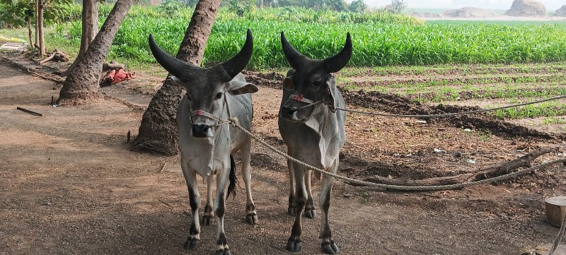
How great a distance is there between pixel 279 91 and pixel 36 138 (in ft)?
21.7

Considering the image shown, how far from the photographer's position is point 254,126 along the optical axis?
436 inches

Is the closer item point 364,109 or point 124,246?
point 124,246

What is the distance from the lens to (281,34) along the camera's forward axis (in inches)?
239

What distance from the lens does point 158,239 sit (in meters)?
5.98

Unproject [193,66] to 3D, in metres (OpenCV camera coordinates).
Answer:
(-0.81, -0.55, 5.59)

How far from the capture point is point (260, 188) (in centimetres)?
773

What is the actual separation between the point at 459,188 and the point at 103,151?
17.3 ft

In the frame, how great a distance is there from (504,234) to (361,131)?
4.79m

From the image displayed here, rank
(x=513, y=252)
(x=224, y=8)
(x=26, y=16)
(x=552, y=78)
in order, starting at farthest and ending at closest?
(x=224, y=8) > (x=26, y=16) > (x=552, y=78) > (x=513, y=252)

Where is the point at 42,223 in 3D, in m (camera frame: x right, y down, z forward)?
(-2.46, 0.98, 6.28)

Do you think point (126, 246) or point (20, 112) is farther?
point (20, 112)

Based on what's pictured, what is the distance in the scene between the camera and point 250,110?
6938 millimetres

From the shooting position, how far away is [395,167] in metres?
8.23

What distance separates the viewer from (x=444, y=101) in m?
14.0

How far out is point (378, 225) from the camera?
6.46 m

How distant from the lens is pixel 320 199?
5.96 m

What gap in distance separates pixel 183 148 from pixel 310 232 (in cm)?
160

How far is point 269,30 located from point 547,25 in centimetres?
2701

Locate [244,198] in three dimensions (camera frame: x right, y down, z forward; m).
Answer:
(-0.46, 0.85, 7.38)

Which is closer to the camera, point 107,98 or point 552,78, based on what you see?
point 107,98

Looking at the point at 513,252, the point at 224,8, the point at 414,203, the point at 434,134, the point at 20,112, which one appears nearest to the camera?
the point at 513,252

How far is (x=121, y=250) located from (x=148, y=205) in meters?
1.37
